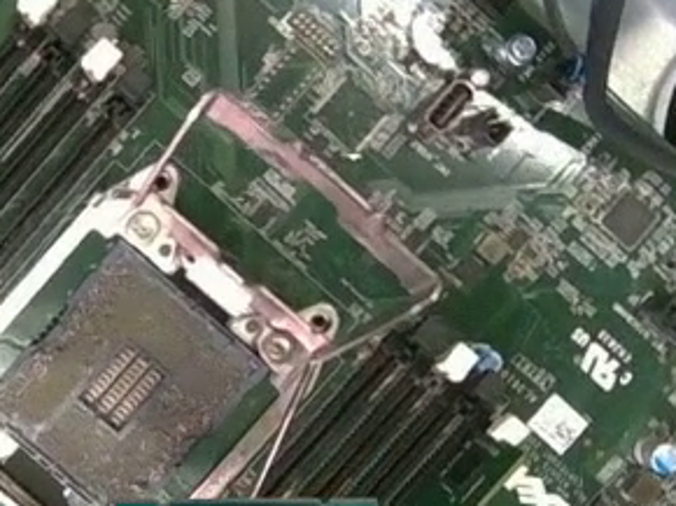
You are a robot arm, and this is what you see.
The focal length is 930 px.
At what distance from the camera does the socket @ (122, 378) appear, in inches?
9.3 inches
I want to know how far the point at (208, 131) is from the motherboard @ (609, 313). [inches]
4.6 inches
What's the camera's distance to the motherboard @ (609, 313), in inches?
10.3 inches
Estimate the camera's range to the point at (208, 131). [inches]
9.5 inches
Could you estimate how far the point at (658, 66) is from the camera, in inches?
10.8 inches
